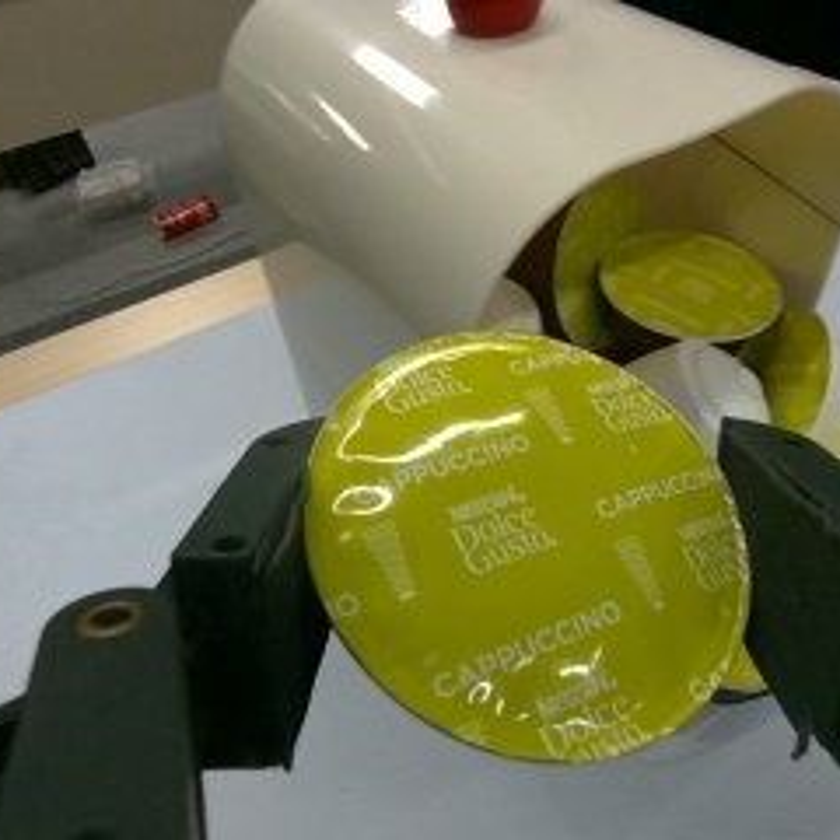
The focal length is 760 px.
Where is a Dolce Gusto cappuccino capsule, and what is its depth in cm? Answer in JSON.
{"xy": [523, 533], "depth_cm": 8.7}
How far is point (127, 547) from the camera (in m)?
0.351
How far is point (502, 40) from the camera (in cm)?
18.3
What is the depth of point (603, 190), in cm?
23.0
